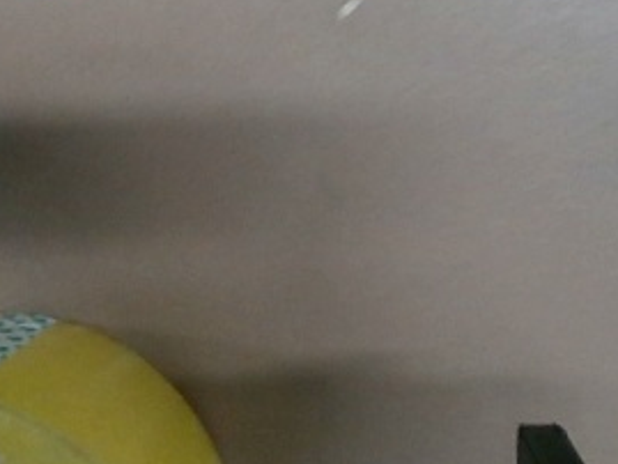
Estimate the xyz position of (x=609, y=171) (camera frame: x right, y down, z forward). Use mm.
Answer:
(64, -13, 187)

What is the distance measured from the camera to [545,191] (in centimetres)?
19.0

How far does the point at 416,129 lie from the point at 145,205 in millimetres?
62

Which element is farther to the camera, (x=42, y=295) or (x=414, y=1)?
(x=42, y=295)

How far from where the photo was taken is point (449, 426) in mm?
201

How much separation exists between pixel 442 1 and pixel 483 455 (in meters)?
0.10

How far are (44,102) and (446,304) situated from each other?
0.326 feet

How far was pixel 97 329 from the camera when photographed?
20.6 cm

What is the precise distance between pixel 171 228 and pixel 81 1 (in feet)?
0.18

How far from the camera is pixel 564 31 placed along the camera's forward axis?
0.18 metres

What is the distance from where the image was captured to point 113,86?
0.20 m

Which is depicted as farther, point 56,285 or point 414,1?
point 56,285

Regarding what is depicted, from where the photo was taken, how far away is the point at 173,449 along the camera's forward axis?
0.19 m

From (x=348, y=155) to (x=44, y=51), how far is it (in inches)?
2.80

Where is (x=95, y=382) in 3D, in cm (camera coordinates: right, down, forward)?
(-4.3, 3.0, 18.3)

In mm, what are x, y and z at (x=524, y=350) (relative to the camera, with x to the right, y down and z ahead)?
(47, 25, 197)

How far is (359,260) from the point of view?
0.20m

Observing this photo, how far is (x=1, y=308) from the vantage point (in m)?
0.21

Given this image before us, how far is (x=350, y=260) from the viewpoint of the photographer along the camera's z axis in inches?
7.75

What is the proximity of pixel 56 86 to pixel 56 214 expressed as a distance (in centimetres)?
2.9
